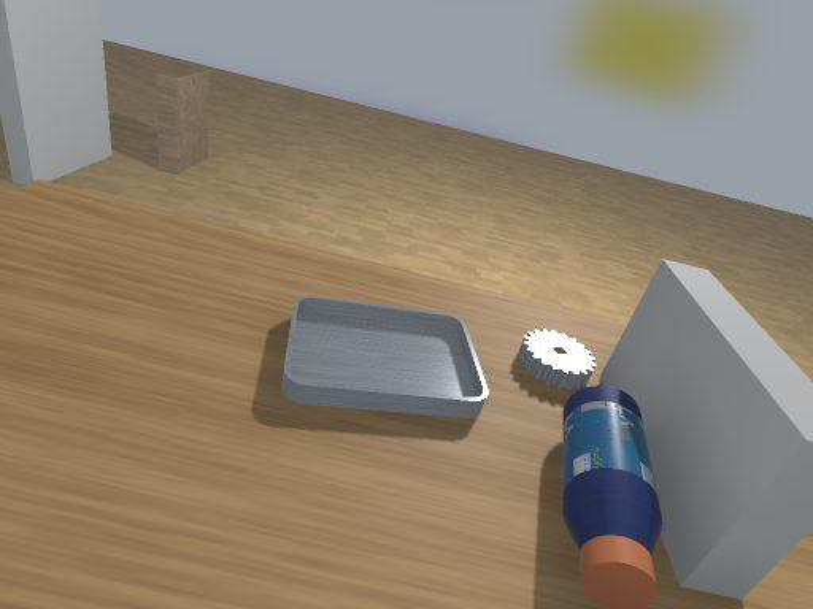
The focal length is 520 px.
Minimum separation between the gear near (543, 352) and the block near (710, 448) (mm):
11
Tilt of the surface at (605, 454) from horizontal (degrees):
26
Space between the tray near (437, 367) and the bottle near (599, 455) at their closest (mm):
46
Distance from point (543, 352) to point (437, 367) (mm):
81
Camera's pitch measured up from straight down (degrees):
59
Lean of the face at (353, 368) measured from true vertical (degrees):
90
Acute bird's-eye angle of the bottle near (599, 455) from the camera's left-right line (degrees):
75
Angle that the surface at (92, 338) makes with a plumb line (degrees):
90
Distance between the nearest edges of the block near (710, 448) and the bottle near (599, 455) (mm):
6
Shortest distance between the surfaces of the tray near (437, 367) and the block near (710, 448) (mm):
95
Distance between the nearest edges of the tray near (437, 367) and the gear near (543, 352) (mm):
42
